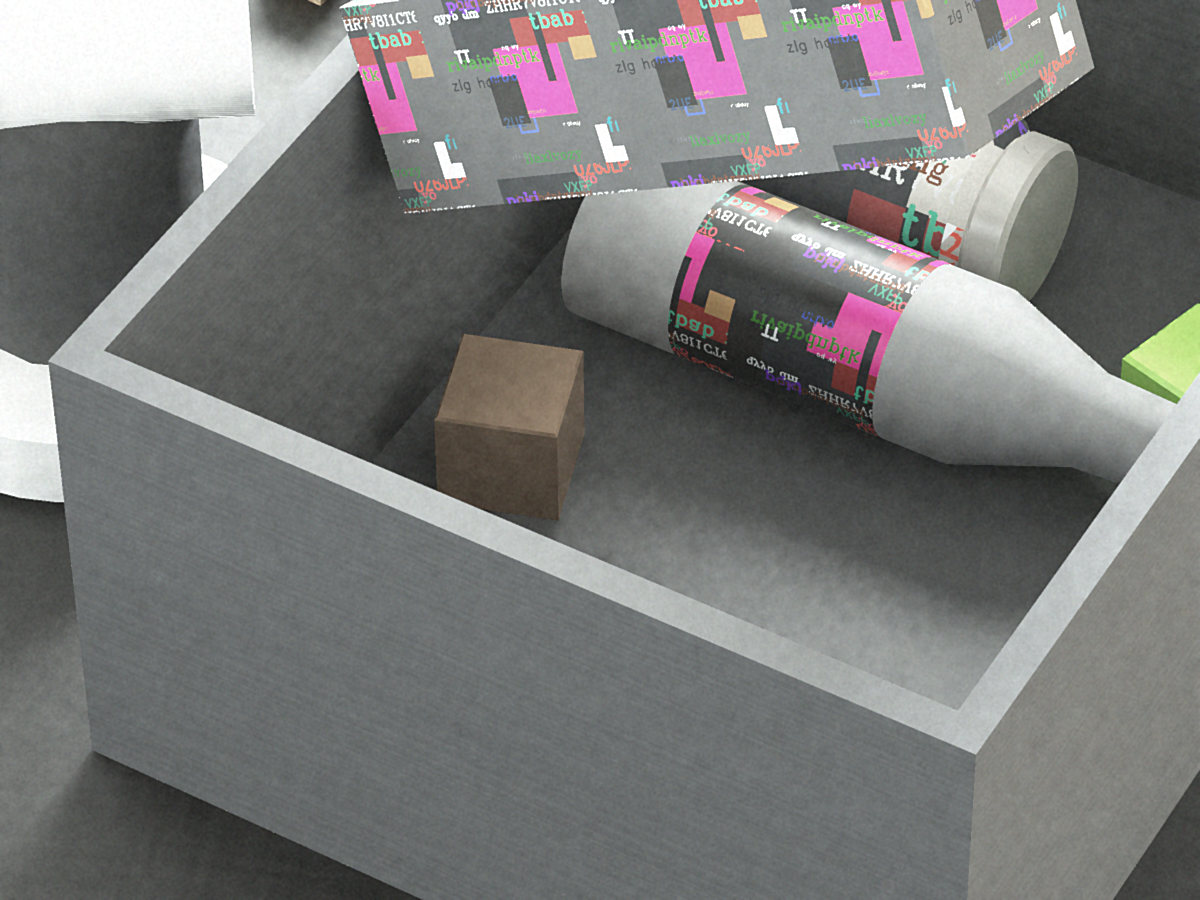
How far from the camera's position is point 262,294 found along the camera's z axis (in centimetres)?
168.0

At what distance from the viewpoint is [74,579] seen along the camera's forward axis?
1663mm

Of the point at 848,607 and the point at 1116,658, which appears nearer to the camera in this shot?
the point at 1116,658

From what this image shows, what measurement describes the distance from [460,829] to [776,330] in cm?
22.5

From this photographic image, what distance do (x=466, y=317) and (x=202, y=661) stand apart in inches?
8.40

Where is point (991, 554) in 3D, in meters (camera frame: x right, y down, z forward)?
(0.124, 0.033, 1.769)

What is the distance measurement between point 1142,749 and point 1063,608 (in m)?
0.127

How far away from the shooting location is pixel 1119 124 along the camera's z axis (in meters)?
1.877

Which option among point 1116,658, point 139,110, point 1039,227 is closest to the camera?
point 1116,658

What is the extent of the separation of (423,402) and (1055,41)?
307 mm

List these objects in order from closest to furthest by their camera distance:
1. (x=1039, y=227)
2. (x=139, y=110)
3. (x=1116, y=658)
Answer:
(x=1116, y=658), (x=139, y=110), (x=1039, y=227)

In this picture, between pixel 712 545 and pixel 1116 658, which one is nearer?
pixel 1116 658

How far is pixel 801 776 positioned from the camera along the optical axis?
153.7 cm

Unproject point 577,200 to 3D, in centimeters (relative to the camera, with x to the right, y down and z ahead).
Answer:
(-0.8, -8.4, 187.2)

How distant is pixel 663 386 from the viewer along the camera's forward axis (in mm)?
1822

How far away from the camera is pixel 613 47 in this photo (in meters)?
1.619

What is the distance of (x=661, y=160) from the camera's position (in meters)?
1.626

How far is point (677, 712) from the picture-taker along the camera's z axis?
5.078 ft

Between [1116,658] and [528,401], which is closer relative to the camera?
[1116,658]

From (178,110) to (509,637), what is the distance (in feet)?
0.762

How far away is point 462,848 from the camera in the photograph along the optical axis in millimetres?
1647

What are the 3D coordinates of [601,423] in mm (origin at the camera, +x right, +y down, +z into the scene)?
(0, -9, 1811)

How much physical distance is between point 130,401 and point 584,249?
0.255 meters
